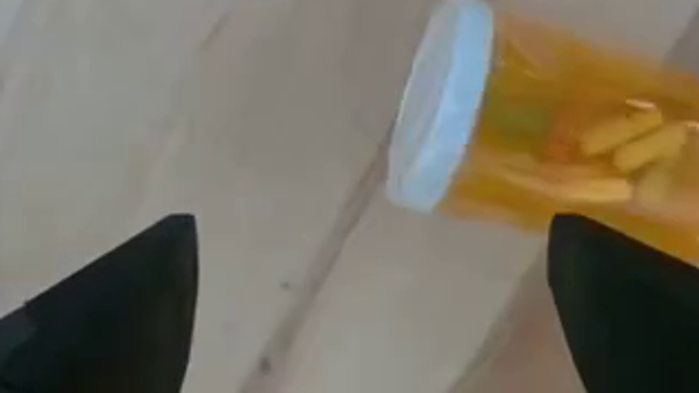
Question: I need the actual distance from the tipped amber bottle near (589, 145) to point (542, 365), not the on-screen one. Measure in cm. Round it. Digits only.
Answer: 7

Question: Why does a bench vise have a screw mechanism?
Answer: Turning the screw moves the jaw and presses it firmly against the workpiece so it stays still.

Question: how far away is the tipped amber bottle near (589, 145) from the camera in this shot
Measure in cm. Round it. Digits only.
Answer: 14

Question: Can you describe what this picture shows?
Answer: A see-through orange pill bottle with a pale cap lies on its side on a light wooden surface, with two dark gripper fingers at the lower edges of the view.

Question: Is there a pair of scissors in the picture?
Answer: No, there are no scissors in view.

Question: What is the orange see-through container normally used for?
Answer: It is normally used for holding pills or capsules.

Question: Any idea how far point (116, 118) is from point (460, 132)? Measure in cm. Round it. Digits only.
Answer: 9

